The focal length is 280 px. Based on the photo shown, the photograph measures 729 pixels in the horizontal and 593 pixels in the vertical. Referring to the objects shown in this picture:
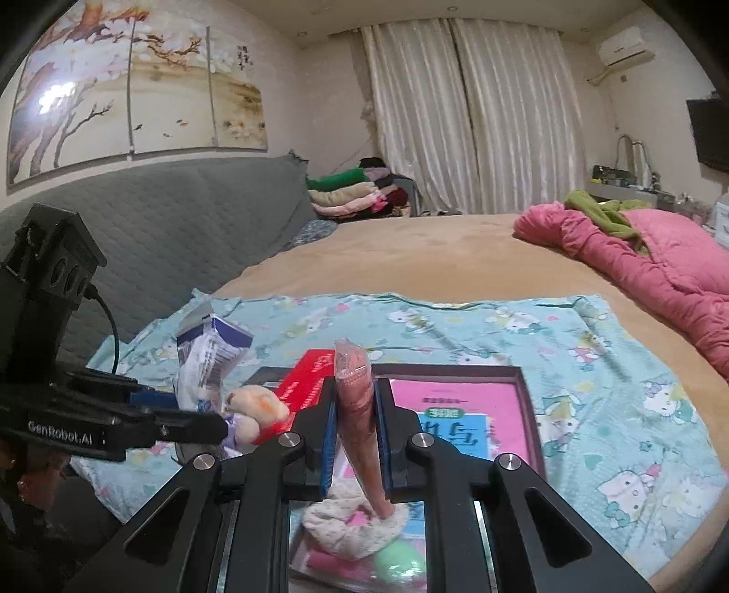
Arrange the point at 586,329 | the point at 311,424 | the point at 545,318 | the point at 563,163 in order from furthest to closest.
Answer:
the point at 563,163 > the point at 545,318 > the point at 586,329 > the point at 311,424

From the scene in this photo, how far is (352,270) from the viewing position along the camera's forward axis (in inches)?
36.68

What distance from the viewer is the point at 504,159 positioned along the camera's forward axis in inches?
87.91

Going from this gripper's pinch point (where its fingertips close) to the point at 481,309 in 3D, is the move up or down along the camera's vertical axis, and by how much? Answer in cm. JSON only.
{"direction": "up", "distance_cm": 4.4}

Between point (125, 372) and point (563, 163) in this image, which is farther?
point (563, 163)

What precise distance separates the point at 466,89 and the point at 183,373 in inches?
123.88

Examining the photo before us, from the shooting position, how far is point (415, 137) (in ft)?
7.820

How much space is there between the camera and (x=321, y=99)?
237.4cm

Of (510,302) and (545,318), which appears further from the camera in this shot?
(510,302)

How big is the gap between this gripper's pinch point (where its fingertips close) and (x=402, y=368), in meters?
0.285

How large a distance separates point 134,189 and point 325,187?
1467 mm

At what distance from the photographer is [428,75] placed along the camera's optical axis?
6.594ft

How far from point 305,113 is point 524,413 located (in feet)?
9.975

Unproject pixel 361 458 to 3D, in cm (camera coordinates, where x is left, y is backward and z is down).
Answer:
(-0.1, -11.2, 6.4)

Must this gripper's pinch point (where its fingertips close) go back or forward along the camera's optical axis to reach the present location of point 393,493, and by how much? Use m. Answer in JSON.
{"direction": "back", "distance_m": 0.063}

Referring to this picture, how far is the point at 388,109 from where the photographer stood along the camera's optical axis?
7.469 feet

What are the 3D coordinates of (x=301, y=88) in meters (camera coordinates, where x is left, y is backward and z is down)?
(0.600, -2.205, -2.331)

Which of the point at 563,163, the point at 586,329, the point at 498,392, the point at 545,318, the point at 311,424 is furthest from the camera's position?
the point at 563,163

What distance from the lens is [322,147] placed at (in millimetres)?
2598

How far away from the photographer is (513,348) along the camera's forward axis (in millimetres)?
435

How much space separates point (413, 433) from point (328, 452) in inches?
1.10

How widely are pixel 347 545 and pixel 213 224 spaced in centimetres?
121.4

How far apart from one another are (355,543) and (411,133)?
3.007m

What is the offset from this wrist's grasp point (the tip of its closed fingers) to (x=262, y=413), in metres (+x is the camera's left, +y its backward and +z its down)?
(0.088, -0.102, 0.055)

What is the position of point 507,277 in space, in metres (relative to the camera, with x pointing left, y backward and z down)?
(-0.413, -0.703, -0.097)

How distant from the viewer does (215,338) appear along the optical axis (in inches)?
5.89

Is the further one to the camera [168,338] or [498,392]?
[168,338]
